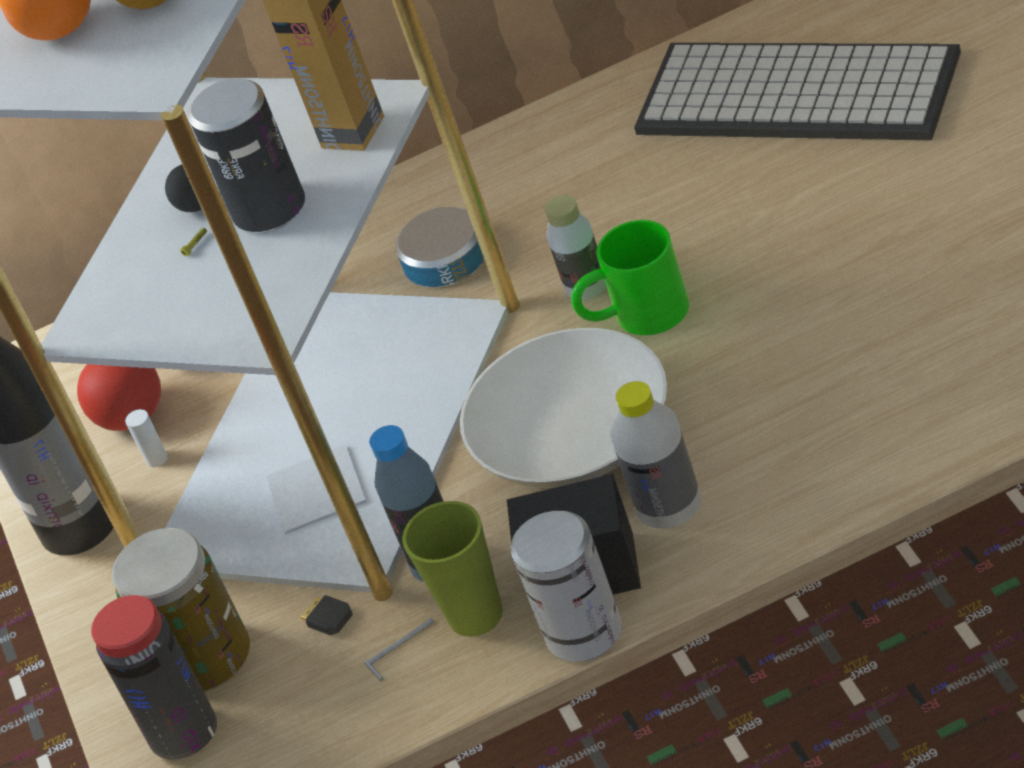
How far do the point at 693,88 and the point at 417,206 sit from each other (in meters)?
0.298

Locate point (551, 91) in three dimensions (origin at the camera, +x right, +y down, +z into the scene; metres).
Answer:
(0.042, -0.311, 3.034)

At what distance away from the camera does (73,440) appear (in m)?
2.438

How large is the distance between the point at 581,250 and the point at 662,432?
12.23 inches

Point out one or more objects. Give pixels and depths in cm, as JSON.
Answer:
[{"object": "bowl", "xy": [555, 405], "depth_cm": 257.8}, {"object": "jar", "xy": [186, 600], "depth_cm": 237.1}]

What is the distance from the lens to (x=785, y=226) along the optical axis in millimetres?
2676

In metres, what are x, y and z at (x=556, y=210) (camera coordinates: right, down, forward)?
(0.041, -0.159, 2.618)

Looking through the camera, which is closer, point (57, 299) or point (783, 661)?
point (57, 299)

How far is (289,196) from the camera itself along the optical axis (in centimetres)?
240.0

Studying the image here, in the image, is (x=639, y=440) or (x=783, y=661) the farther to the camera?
(x=783, y=661)

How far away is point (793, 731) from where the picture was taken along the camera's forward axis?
328.5 cm

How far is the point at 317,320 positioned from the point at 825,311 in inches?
19.58

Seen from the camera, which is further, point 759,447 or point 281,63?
point 281,63

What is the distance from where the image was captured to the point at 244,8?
9.302 ft

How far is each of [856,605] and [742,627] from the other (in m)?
0.139

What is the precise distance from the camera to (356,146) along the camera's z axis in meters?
2.458

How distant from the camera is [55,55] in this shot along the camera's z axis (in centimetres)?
219.4

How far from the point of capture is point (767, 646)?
11.103ft
